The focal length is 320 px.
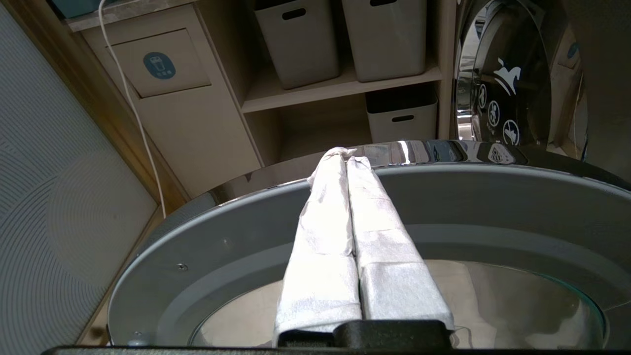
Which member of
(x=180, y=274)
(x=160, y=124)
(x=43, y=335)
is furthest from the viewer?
(x=160, y=124)

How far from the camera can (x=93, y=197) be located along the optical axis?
1264 mm

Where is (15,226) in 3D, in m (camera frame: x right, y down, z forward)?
(-0.935, 0.138, 0.995)

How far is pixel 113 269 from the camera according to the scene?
50.40 inches

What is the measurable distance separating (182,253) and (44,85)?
1.340m

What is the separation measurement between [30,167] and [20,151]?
5.7 centimetres

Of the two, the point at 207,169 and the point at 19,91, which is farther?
the point at 207,169

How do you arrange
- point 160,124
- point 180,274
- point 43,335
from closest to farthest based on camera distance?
point 180,274
point 43,335
point 160,124

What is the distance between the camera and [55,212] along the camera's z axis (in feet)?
3.656

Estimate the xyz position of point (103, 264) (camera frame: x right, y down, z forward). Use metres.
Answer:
(-0.827, 0.321, 1.249)

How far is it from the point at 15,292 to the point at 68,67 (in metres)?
0.804

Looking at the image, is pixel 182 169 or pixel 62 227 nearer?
pixel 62 227

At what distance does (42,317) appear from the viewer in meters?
1.015

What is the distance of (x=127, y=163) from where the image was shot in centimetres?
145.5

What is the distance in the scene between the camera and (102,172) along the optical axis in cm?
132.5

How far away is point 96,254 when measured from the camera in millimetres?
1229

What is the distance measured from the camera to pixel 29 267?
3.317 feet

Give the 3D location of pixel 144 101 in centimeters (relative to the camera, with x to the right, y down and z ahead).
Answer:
(-71.7, -34.0, 134.2)

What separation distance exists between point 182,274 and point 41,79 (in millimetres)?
1332

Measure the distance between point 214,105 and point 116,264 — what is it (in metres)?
0.763

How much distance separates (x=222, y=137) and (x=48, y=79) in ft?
2.114

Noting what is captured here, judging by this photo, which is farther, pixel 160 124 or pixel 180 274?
pixel 160 124

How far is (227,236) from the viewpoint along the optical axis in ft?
0.666
